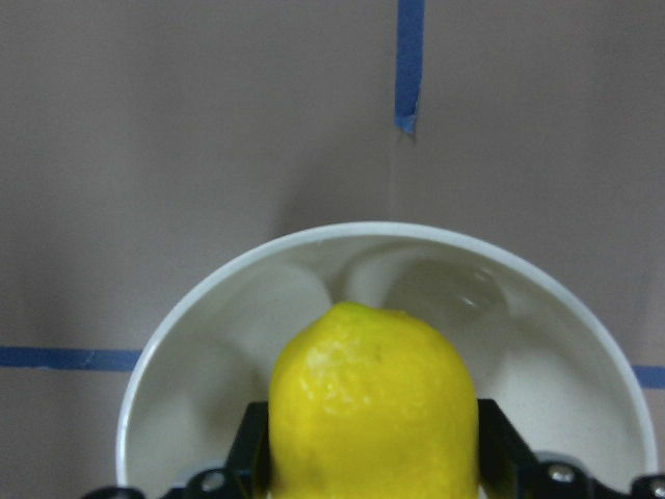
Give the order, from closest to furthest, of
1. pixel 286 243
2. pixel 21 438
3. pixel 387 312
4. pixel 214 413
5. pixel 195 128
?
pixel 286 243, pixel 387 312, pixel 214 413, pixel 195 128, pixel 21 438

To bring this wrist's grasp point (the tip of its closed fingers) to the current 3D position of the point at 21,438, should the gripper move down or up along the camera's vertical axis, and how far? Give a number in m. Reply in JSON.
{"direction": "down", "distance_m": 0.032}

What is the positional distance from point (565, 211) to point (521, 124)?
3.8 cm

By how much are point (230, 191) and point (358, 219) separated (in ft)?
0.18

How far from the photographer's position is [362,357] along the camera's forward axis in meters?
0.14

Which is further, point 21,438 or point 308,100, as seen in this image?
point 21,438

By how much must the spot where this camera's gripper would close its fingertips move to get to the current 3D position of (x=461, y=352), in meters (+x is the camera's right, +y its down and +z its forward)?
(0.040, -0.015, 0.038)

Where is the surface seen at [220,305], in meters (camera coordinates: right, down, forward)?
(-0.036, 0.018, 0.153)

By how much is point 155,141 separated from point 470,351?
0.15m

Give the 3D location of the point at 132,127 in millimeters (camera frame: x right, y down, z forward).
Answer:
(-82, -50, 197)

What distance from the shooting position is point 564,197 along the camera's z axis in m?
0.19

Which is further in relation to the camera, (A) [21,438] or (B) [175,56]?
(A) [21,438]

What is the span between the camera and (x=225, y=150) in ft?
0.64

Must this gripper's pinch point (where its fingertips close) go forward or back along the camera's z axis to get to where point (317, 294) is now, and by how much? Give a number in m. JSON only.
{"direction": "forward", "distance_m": 0.030}

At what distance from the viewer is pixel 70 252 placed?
0.21 meters

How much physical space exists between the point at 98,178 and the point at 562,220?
18.9 centimetres

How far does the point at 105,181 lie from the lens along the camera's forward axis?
202 millimetres

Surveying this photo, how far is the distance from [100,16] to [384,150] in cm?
12.4

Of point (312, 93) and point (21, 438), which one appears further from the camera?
point (21, 438)

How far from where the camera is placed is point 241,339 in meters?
0.18

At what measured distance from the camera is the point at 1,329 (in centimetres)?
21.8

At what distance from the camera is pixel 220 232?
0.20 m

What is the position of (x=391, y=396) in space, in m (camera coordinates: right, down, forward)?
(0.016, 0.041, 0.136)

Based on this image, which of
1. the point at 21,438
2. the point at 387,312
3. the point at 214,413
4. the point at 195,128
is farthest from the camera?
the point at 21,438

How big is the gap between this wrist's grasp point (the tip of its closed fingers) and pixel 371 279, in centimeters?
5.5

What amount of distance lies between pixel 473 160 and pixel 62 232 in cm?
17.4

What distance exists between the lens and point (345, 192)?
0.635ft
